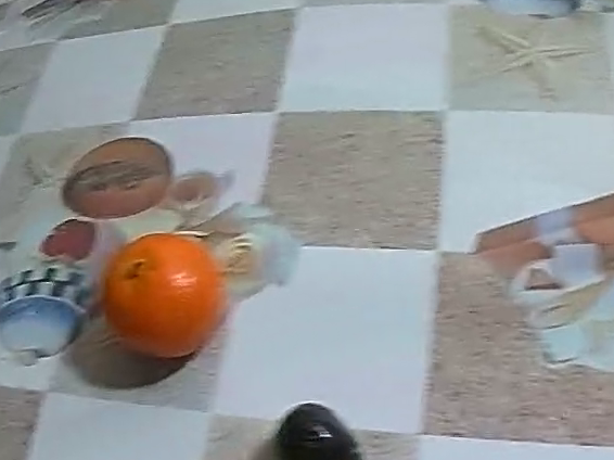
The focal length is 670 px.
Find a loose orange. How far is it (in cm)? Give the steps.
Location: (161, 293)
Endpoints: (102, 295), (226, 295)
Size in pixels = 226 - 102 = 124 px
True size ≈ 3.9 cm
Distance from the camera = focal length · true size / size in pixels = 670 · 3.9 / 124 = 21.1 cm
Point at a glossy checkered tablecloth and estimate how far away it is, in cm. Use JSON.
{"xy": [355, 191], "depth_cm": 23.2}
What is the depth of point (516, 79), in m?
0.235
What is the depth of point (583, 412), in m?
0.182
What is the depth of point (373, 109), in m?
0.244
